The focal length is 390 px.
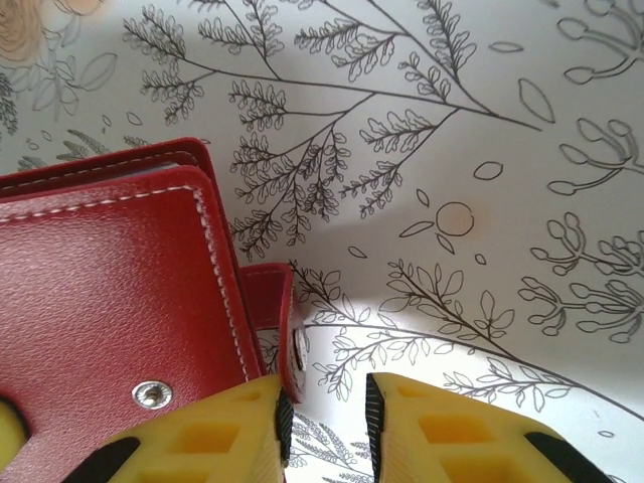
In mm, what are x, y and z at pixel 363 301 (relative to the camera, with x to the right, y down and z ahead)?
(11, 17, 113)

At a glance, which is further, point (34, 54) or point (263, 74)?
point (34, 54)

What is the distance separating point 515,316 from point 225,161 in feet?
0.30

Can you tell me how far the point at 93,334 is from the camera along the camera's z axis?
0.08 meters

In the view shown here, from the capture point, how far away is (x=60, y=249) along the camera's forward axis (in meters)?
0.07

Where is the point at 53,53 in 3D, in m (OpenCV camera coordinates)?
(-0.095, -0.066, 0.137)

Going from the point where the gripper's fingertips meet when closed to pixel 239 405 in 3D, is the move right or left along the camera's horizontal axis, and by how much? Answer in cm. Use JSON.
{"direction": "left", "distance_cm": 1.7}

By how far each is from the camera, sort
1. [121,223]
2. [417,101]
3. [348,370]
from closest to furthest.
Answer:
[121,223] < [417,101] < [348,370]

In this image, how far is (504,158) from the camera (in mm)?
89

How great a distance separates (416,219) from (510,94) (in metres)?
0.04

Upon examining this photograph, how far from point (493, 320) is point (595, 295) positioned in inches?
0.91

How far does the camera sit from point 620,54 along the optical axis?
76 millimetres

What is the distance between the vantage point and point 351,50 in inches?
3.79

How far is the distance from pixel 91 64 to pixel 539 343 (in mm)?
161

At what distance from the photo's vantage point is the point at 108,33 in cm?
12.5

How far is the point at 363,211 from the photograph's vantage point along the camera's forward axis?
10.6 cm

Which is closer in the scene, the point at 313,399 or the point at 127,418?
the point at 127,418

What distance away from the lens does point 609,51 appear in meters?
0.08

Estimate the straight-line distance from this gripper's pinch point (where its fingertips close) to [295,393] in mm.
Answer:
11

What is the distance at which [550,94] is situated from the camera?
8.2 cm

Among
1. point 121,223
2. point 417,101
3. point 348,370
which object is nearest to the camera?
point 121,223

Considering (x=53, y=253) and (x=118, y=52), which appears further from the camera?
(x=118, y=52)

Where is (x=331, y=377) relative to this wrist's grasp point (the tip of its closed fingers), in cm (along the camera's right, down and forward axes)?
(0.1, 0.8, 3.2)

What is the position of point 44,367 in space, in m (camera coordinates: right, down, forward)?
(-0.063, 0.028, 0.087)

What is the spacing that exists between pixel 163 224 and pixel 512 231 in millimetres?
77

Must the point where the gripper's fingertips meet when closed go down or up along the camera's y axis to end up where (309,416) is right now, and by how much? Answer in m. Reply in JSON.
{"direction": "down", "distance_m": 0.024}

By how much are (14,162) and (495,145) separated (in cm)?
18.4
